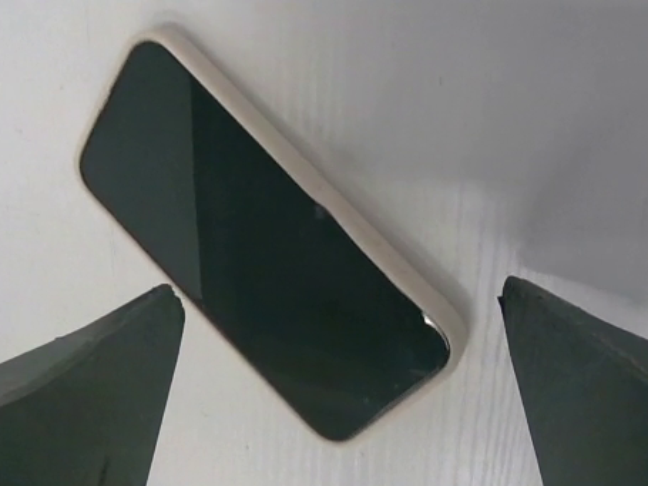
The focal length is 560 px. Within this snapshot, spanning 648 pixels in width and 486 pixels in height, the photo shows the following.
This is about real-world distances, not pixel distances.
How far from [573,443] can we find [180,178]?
149 mm

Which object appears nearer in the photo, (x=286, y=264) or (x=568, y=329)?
(x=568, y=329)

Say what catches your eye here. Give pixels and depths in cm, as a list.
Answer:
- phone (267, 235): 18.9 cm

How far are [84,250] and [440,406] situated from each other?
166mm

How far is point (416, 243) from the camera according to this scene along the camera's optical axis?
174 mm

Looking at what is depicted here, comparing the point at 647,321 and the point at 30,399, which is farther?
the point at 647,321

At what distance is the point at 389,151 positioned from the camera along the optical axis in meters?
0.168

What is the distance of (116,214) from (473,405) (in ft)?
0.490

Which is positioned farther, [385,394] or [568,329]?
[385,394]

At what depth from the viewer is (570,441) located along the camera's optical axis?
0.344 feet

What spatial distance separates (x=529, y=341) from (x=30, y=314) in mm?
254

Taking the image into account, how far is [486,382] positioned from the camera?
7.06 inches

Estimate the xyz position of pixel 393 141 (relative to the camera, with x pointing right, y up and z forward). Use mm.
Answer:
(21, 31, 166)

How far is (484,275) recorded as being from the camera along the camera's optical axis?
0.548ft

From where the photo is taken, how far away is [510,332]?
0.465ft

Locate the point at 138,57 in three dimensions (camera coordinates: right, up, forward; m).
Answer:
(-0.062, 0.062, 0.187)

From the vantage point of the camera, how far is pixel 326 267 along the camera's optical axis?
0.181 meters

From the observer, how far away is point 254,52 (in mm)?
177
